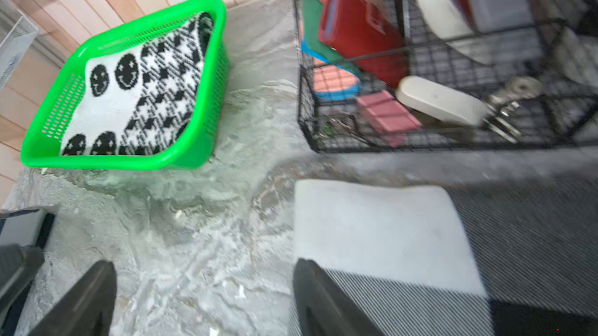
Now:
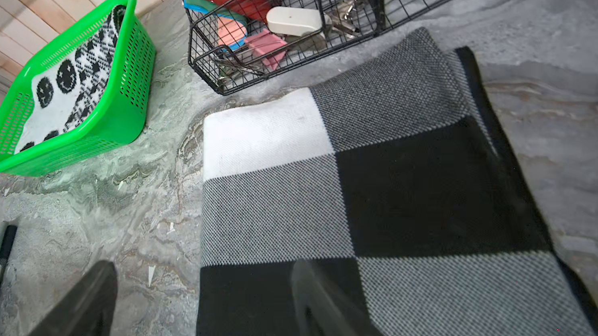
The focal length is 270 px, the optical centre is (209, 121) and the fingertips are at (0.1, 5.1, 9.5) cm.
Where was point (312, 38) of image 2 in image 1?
[460, 130]
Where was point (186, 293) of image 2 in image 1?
out of view
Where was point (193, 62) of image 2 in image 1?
[302, 117]
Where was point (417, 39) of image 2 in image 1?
out of view
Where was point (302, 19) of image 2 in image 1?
[452, 104]
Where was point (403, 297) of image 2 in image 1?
out of view
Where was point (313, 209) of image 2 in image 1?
out of view
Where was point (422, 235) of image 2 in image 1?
out of view
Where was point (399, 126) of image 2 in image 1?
[592, 299]
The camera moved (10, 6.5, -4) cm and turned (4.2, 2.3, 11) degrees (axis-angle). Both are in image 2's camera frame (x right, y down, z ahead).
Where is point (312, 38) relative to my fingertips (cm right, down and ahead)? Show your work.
Same point in image 1: (460, 130)
Lens distortion: small
Without the rotation = (460, 130) rotated by (-4.2, -2.3, -11) degrees = (439, 104)
Shift in x = 439 - 312 = 127 px
Pixels from centre = 439 - 209 = 230 px
Depth = (focal length · move right - pixels from centre · move ahead) / shift = (270 · 10 - 230 · (-4)) / 127 = (2700 - (-920)) / 127 = 3620 / 127 = 28.5 cm
Right of the camera ≈ 11.0 cm
Down from the camera ≈ -8.2 cm
From the fingertips = (right, down, depth) - fingertips = (11.0, -8.2, 28.5) - (0.1, 5.1, 9.5) = (10.9, -13.3, 19.0) cm
Would the fingertips close on that exact spot? no
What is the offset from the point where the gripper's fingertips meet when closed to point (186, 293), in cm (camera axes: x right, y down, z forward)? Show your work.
Same point in image 1: out of view, so can't triangulate
Depth ≈ 26.9 cm
Right of the camera ≈ -2.3 cm
Down from the camera ≈ 16.0 cm
From the fingertips = (right, down, depth) - fingertips = (-2.3, 16.0, 26.9) - (0.1, 5.1, 9.5) = (-2.4, 10.9, 17.4) cm
Would the fingertips close on that exact spot? no
